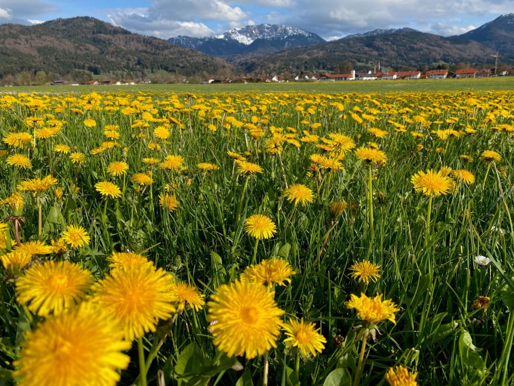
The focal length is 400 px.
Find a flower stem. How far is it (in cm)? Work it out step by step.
Pixel: (428, 222)
Edges: (425, 247), (430, 194)
Size in pixels = sqrt((430 - 425)^2 + (247 - 194)^2) = 53 px
Actual size: about 6.0 cm
Distance from the camera = focal length * actual size / size in pixels = 400 * 6.0 / 53 = 45.3 cm
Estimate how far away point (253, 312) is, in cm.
42.9
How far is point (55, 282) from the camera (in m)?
0.43
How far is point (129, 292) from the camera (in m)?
0.43
